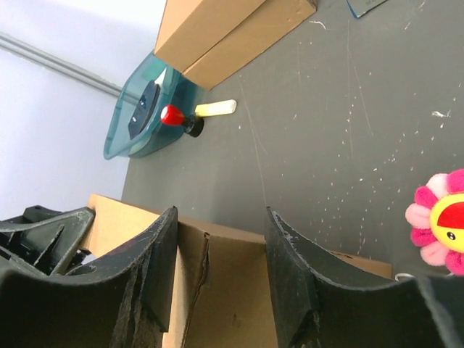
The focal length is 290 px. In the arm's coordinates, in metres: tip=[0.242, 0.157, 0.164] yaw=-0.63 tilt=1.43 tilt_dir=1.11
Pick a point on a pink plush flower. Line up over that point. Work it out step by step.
Pink plush flower: at (436, 214)
Spot straight below the gripper: (371, 256)
Offset right in the picture ≈ 0.061 m
Offset up in the picture ≈ 0.017 m
Picture right, in the arm's axes = (cos(yaw), sin(yaw)) = (cos(-0.63), sin(-0.63)) = (0.808, -0.589)
Picture up, in the arm's axes = (-sin(yaw), cos(yaw)) = (0.589, 0.808)
Move = offset right × picture right + offset up × picture up = 0.061 × (0.808, -0.589) + 0.017 × (0.589, 0.808) = (0.059, -0.022) m
Target = tip + move = (0.242, 0.157) + (0.059, -0.022) = (0.301, 0.135) m
Distance to move = √(0.059² + (-0.022)²) = 0.063 m
Lined up before moving (within 0.02 m)? 0.063 ≥ 0.02, so no
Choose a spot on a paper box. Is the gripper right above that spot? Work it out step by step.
Paper box: at (221, 296)
Spot straight below the gripper: (371, 256)
Offset right in the picture ≈ -0.001 m
Offset up in the picture ≈ -0.040 m
Picture right, in the arm's axes = (cos(yaw), sin(yaw)) = (cos(-0.63), sin(-0.63)) = (0.808, -0.589)
Picture up, in the arm's axes = (-sin(yaw), cos(yaw)) = (0.589, 0.808)
Move = offset right × picture right + offset up × picture up = -0.001 × (0.808, -0.589) + (-0.040) × (0.589, 0.808) = (-0.024, -0.032) m
Target = tip + move = (0.242, 0.157) + (-0.024, -0.032) = (0.218, 0.125) m
Distance to move = √((-0.024)² + (-0.032)²) = 0.040 m
Lined up (within 0.02 m)? 0.040 ≥ 0.02, so no
